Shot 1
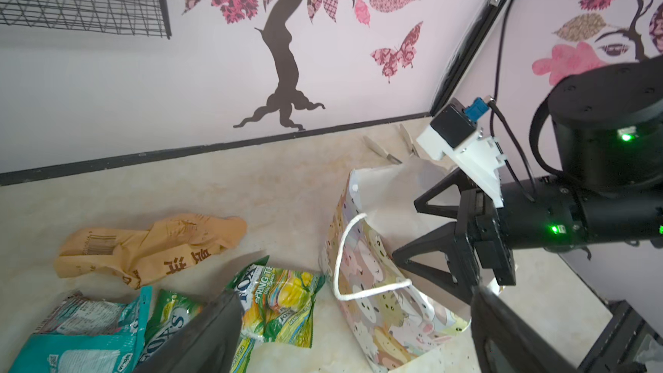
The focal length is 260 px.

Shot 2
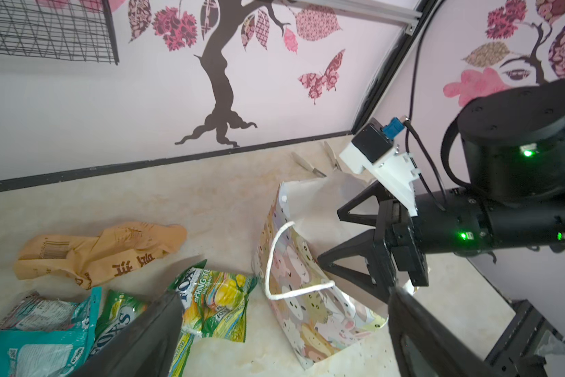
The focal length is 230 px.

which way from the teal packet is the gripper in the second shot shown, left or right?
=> right
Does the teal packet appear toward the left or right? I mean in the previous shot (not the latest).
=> left
